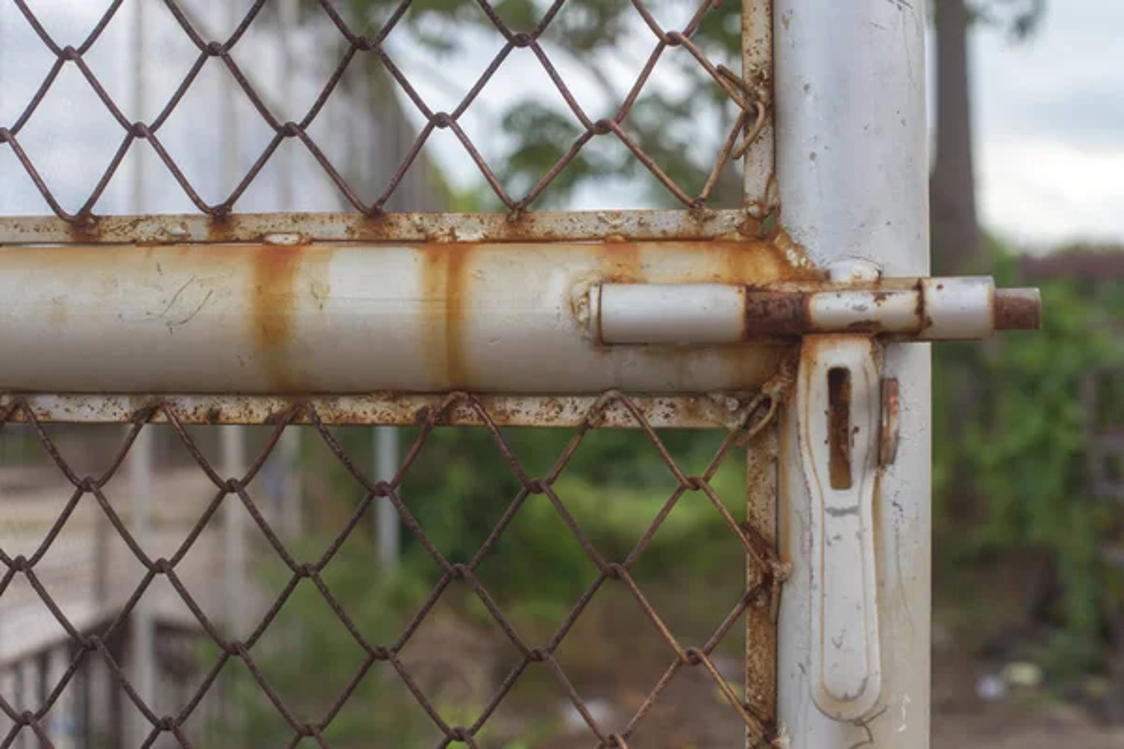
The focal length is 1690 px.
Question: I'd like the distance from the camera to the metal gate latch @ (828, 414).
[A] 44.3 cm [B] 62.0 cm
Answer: [B] 62.0 cm

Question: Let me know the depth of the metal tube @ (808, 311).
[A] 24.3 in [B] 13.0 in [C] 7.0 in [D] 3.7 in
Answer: [A] 24.3 in

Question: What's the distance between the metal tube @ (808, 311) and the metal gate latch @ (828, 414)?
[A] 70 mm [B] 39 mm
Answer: [B] 39 mm

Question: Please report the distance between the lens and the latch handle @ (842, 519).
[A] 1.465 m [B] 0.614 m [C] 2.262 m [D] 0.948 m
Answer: [B] 0.614 m

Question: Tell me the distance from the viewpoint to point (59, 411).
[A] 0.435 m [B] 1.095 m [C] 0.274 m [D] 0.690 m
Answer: [D] 0.690 m

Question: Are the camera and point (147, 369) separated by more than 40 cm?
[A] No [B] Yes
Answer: [B] Yes

